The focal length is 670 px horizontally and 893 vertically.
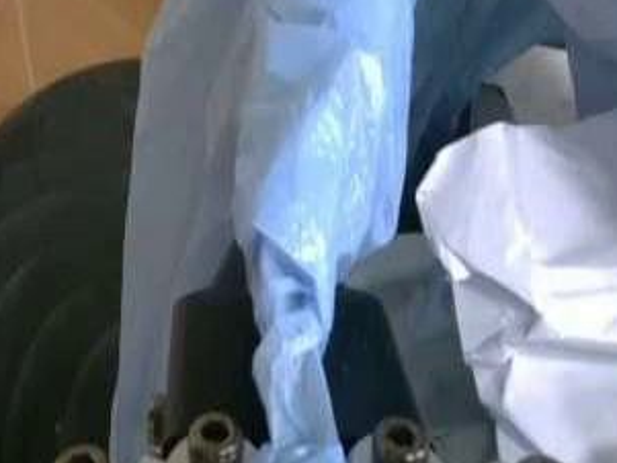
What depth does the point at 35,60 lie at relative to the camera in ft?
1.93

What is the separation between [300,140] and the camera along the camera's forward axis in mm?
118

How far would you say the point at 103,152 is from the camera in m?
0.52

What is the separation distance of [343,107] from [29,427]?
346 mm

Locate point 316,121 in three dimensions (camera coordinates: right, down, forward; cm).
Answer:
(0.1, -1.5, 12.1)

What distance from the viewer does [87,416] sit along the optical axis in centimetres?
41.0

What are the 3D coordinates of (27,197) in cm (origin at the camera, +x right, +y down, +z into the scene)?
(-21.0, -1.9, 46.9)

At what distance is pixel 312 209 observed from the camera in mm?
117

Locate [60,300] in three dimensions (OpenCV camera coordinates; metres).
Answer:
(-0.173, 0.036, 0.439)

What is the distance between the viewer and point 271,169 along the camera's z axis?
115 mm

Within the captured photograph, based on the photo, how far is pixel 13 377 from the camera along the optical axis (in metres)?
0.41

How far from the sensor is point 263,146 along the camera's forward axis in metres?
0.12

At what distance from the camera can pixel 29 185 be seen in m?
0.48
